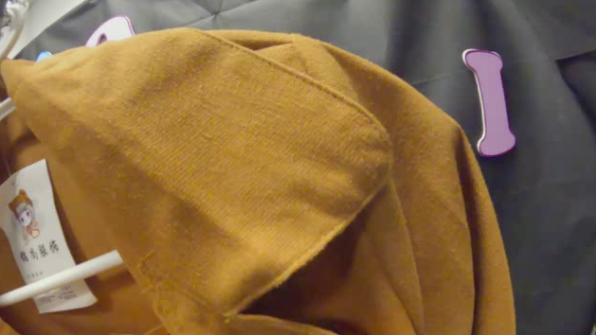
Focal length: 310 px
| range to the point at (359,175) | 3.3 inches |
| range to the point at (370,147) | 3.4 inches |
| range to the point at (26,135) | 3.9 inches |
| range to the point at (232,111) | 3.3 inches |
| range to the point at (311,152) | 3.3 inches |
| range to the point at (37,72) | 2.9 inches |
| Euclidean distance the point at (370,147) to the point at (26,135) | 5.7 inches |
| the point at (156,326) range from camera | 4.0 inches |
